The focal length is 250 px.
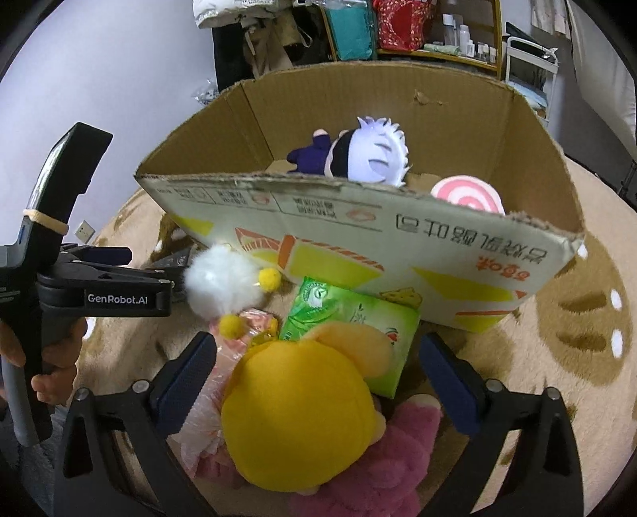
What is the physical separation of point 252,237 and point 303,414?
0.317ft

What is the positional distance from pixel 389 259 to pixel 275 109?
0.643ft

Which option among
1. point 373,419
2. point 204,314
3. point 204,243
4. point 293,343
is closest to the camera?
point 373,419

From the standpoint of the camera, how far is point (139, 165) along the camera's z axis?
0.13 meters

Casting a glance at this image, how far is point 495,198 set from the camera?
12.0cm

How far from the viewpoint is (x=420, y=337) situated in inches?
5.72

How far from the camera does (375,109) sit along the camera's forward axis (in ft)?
0.57

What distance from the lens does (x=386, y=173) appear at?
0.548ft

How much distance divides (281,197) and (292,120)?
167mm

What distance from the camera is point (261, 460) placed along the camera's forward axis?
0.248ft

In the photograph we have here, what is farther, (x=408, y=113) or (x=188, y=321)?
(x=188, y=321)

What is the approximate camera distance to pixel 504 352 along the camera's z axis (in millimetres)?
122

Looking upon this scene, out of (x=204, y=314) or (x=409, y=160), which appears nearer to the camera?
(x=204, y=314)

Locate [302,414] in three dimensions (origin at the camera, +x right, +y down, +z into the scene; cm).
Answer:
(-0.6, 5.9, 8.2)

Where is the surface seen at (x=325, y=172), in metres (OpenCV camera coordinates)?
(0.007, -0.077, 0.196)

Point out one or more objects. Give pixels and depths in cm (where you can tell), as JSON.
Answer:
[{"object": "yellow plush", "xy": [302, 405], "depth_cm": 8.5}, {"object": "green tissue pack", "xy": [354, 317]}, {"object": "white-haired doll", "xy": [370, 153], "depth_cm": 16.6}, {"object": "pink plastic bag", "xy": [206, 422], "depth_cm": 12.2}, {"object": "white fluffy plush", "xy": [219, 284], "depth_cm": 15.3}, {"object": "open cardboard box", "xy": [358, 223], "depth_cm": 8.8}]

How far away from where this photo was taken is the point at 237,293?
6.17 inches

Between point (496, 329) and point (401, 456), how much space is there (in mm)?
107
